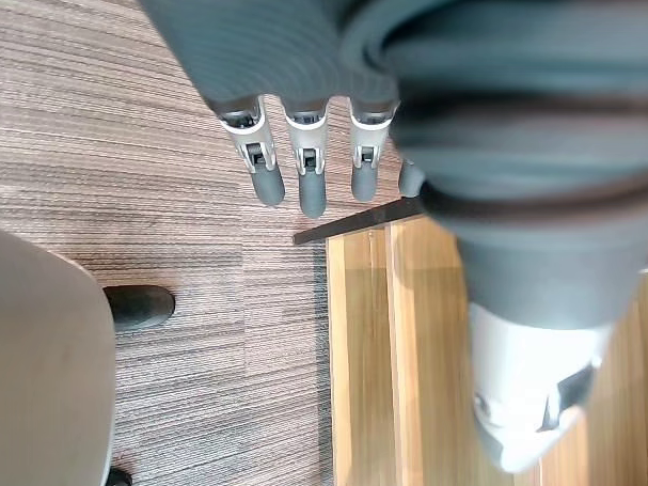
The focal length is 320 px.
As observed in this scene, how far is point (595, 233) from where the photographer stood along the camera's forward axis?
0.051m

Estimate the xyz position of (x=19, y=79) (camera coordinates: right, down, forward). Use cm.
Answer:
(-43.1, -23.1, 46.6)

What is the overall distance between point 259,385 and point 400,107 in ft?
2.035

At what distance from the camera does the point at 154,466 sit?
0.504 m

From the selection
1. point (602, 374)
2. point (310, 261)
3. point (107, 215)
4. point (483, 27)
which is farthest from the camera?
point (310, 261)

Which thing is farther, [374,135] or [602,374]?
[602,374]

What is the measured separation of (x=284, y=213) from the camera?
64.6 centimetres

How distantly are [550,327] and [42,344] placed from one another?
0.194m

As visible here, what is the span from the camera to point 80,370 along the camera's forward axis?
0.166 meters

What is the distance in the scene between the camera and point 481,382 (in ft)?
0.260

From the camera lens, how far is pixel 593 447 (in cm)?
26.4

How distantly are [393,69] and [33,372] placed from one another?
0.179m

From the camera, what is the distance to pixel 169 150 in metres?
0.551

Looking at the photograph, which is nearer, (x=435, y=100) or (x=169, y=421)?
(x=435, y=100)

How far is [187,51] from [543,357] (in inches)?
4.04

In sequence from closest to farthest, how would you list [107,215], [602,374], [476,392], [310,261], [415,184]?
[476,392]
[415,184]
[602,374]
[107,215]
[310,261]

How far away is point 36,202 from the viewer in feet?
1.522

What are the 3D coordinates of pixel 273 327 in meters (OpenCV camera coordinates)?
(-0.096, 0.163, 0.616)

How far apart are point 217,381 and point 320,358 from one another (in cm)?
20.5

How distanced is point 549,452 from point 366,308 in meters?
0.330

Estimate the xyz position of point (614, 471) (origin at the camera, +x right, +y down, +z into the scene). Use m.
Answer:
(0.266, 0.209, 0.279)

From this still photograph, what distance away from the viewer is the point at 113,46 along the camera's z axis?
52.5 cm

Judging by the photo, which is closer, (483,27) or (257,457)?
(483,27)
